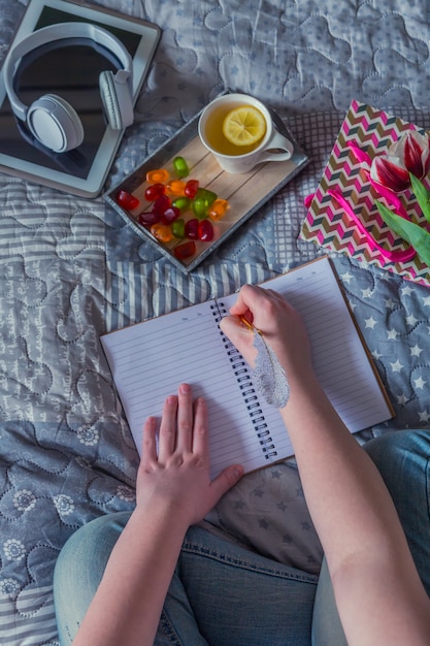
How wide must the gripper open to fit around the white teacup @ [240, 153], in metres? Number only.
0.12

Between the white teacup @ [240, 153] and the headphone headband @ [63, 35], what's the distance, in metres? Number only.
0.28

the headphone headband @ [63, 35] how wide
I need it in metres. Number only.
0.15

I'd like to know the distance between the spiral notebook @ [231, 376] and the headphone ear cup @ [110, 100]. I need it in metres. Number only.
0.37

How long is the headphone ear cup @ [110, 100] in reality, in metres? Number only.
0.07

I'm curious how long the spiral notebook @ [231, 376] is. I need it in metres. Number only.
0.31

